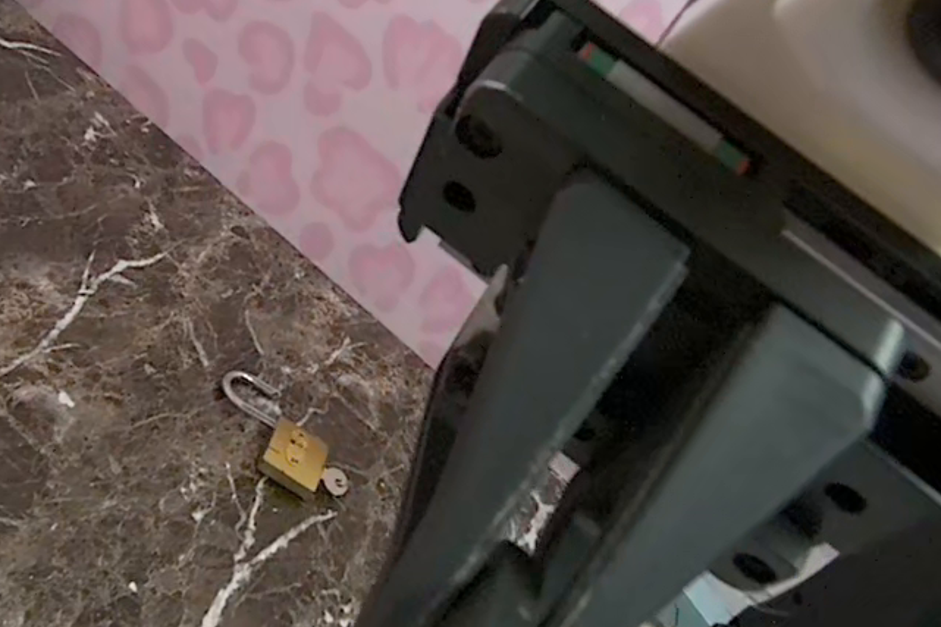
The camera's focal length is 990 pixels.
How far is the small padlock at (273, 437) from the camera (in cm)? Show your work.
Real size ≈ 10.4 cm
Edges: (221, 383), (331, 496)
Size in the image = √((331 - 221)² + (496 - 383)²) = 158 px
Depth = focal length × real size / size in the image = 990 × 10.4 / 158 = 65.2 cm
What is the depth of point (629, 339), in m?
0.138
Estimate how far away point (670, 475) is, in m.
0.134
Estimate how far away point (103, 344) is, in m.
0.630
